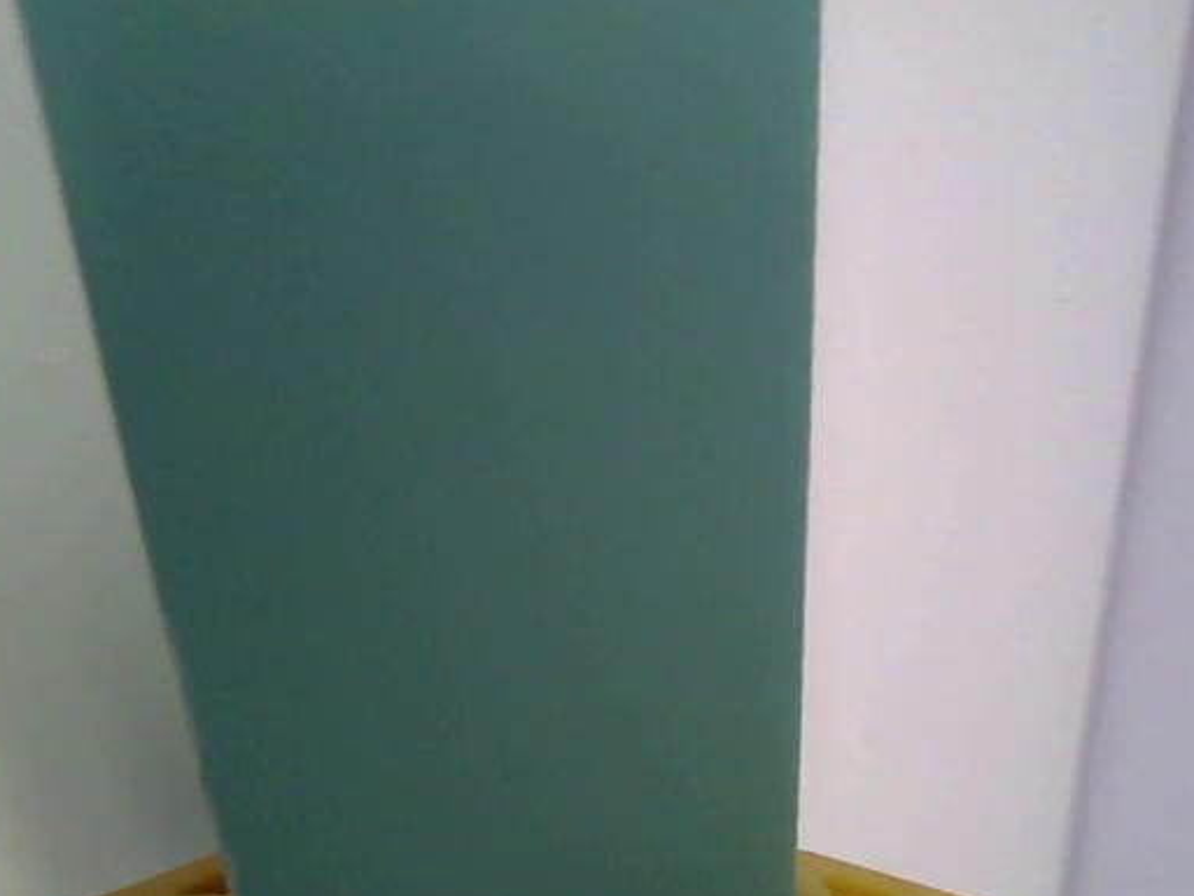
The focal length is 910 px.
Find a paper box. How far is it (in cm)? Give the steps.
Pixel: (437, 460)
Edge pixels: (150, 553), (803, 553)
Apparent span = 803 - 150 = 653 px
Actual span ≈ 4.0 cm
Distance from the camera = focal length · actual span / apparent span = 910 · 4.0 / 653 = 5.6 cm
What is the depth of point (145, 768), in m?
0.145
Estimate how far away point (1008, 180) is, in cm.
30.9
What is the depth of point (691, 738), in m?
0.061
